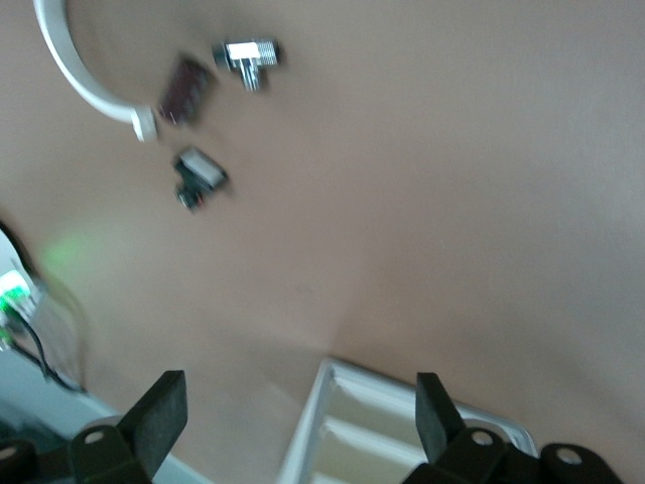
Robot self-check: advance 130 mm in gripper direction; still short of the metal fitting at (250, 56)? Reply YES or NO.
YES
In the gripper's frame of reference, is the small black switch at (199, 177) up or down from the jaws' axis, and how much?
11.1 cm up
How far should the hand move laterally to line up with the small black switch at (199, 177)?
12.1 cm to the left
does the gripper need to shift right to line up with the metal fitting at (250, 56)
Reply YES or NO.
NO
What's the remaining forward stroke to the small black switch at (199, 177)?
24.9 cm
